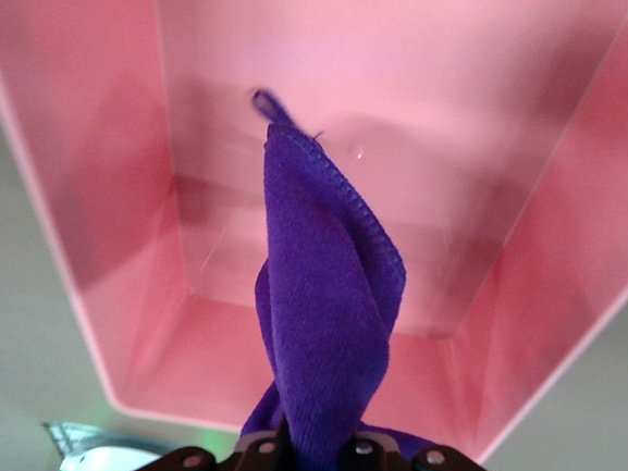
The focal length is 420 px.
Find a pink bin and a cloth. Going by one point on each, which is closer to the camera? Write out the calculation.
Pink bin: at (516, 136), depth: about 23.2 cm
Cloth: at (332, 276), depth: about 13.8 cm
Comparison: 13.8 < 23.2
Closer: cloth
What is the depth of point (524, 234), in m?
0.254
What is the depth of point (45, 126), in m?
0.156
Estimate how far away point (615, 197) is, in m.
0.178
